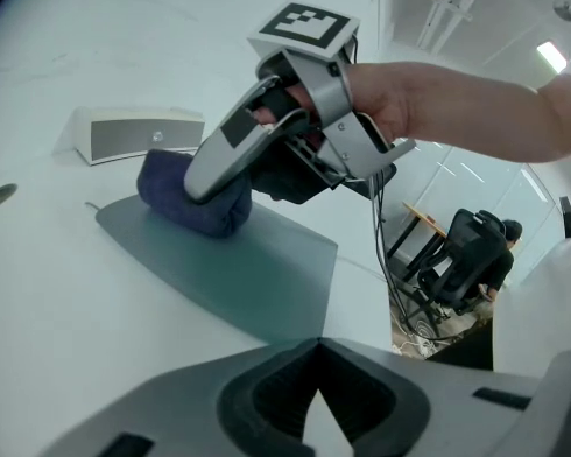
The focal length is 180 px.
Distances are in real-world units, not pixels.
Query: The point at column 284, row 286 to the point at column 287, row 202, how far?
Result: about 18.1 centimetres
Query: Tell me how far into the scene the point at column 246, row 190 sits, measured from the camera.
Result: about 16.0 centimetres
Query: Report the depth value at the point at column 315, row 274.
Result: about 16.1 centimetres
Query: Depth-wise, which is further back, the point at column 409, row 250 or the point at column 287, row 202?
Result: the point at column 409, row 250
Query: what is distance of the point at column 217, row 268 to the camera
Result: about 13.3 centimetres
